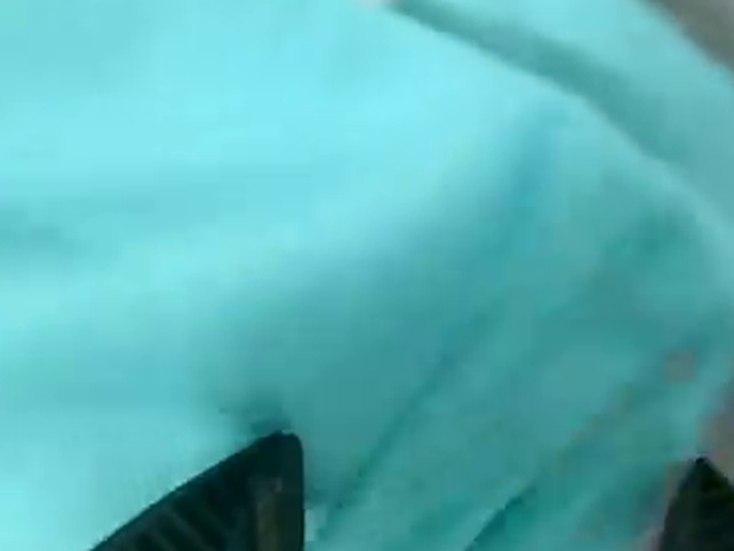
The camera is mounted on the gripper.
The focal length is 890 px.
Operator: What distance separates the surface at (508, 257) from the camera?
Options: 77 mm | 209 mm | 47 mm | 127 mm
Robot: 127 mm
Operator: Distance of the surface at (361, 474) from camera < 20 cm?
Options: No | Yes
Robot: Yes
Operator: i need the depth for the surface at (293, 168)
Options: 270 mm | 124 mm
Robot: 124 mm
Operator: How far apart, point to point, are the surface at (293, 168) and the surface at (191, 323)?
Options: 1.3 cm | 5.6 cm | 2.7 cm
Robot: 2.7 cm
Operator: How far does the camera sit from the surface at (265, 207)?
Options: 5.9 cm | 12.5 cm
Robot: 12.5 cm
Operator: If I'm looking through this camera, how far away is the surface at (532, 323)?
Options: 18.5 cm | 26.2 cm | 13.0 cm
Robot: 13.0 cm
